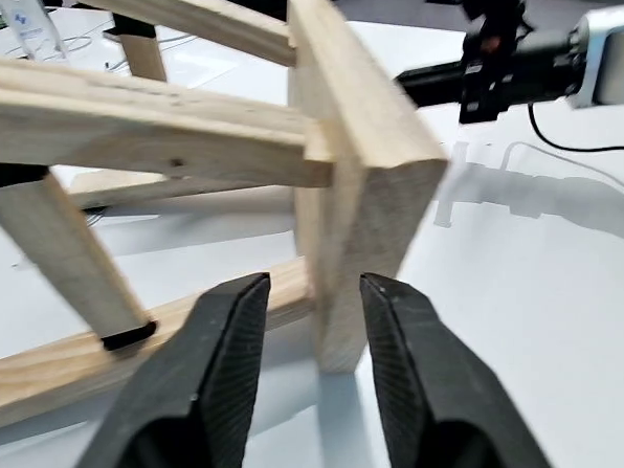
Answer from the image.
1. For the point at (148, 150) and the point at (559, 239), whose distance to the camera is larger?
The point at (559, 239) is the farther one.
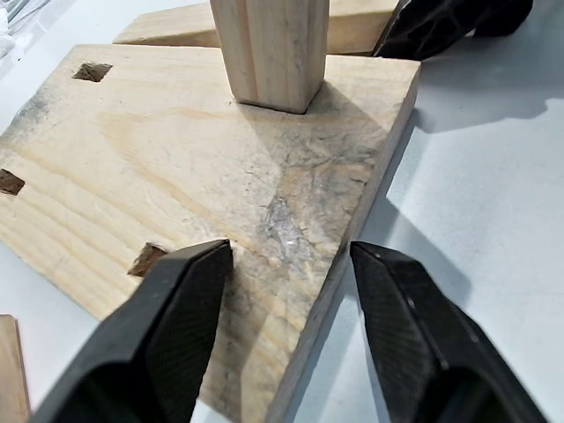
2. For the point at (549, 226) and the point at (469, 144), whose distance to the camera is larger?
The point at (469, 144) is the farther one.
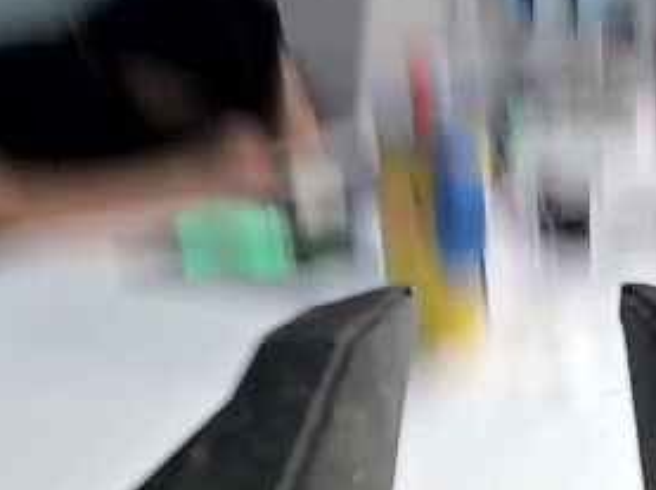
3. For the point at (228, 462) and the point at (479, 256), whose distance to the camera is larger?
The point at (479, 256) is the farther one.
